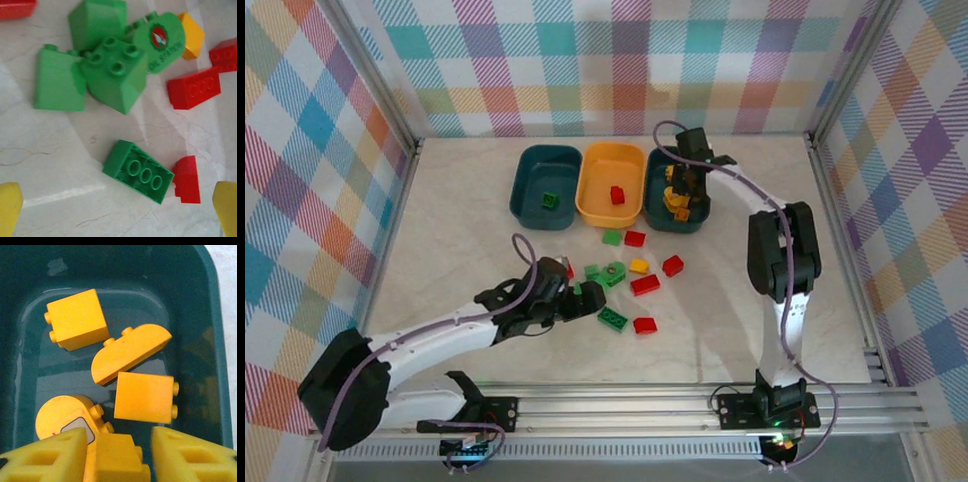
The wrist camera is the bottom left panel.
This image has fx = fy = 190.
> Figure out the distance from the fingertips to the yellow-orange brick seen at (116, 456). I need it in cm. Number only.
0.9
